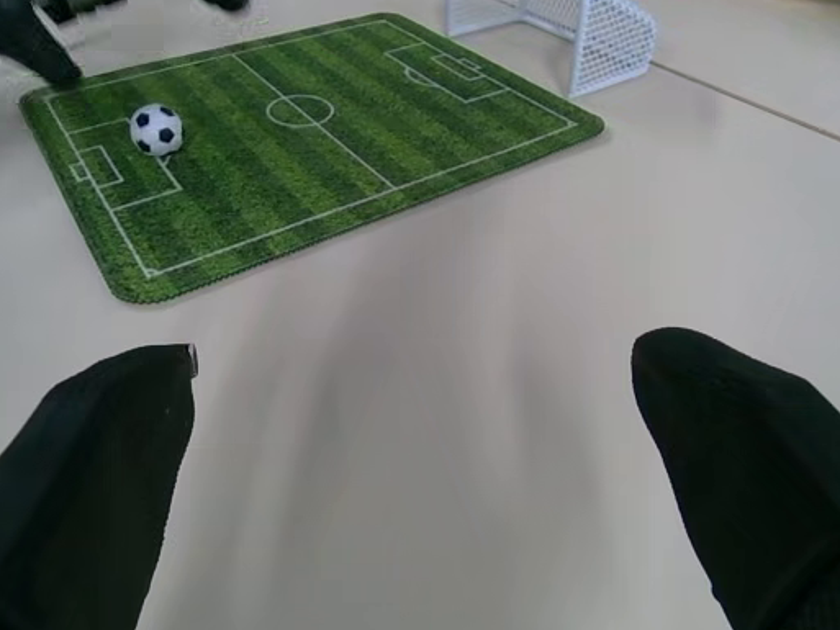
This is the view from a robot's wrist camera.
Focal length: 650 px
Query: To pick up the ball, how wide is it across? A rough figure will do. Tell me briefly.
Result: About 0.02 m, judging by the image.
Query: Estimate the distance that separates the ball and the mat. A rough figure will do. Answer in a sentence.
Result: That's roughly 0.09 m.
